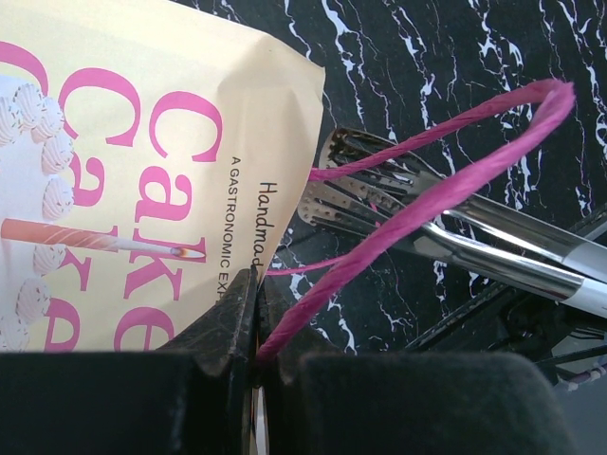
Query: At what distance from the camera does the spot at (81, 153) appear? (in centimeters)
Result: 14.6 cm
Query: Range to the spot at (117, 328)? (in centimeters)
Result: 14.8 cm
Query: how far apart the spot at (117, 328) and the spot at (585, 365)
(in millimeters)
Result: 523 mm
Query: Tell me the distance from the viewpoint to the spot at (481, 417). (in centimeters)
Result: 3.2 cm
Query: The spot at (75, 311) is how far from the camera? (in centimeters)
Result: 14.3 cm
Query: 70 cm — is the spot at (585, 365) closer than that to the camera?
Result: yes
